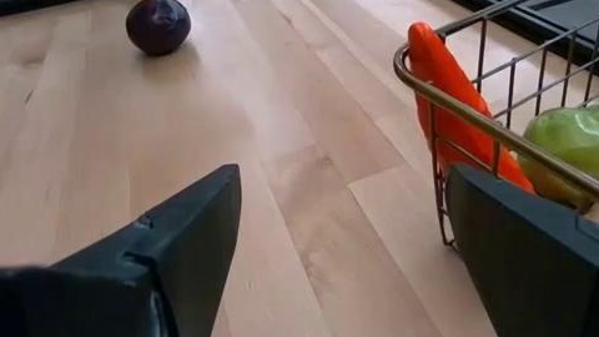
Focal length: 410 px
Say whether the arm needs to shift left or right to align with the orange carrot at <436, 69>.
Answer:
Right
From the tips of the fingers, how far forward along the approach axis is the orange carrot at <436, 69>, in centimetres?
Answer:
5.4 cm
vertical offset, wrist-cam image, gripper line to the orange carrot at <436, 69>
Report lengths in centimetres.
Answer:
Up: 1.8 cm
